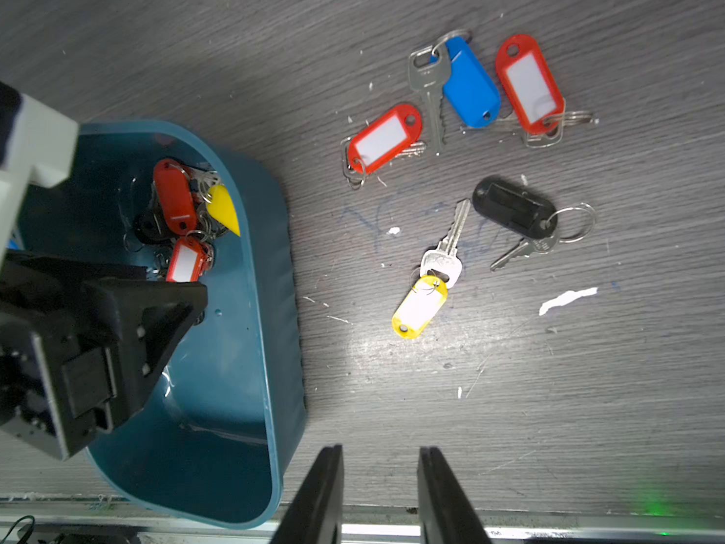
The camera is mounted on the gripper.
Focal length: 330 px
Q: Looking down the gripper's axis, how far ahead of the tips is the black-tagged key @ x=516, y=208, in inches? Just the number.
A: 4.8
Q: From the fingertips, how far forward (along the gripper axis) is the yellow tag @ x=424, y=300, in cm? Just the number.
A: 12.3
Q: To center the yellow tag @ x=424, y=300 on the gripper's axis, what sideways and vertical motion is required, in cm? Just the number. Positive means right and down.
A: [2.1, 2.3]
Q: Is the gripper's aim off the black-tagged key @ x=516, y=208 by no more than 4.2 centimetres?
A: no
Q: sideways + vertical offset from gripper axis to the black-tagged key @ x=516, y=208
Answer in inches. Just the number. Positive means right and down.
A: [2.8, -1.4]
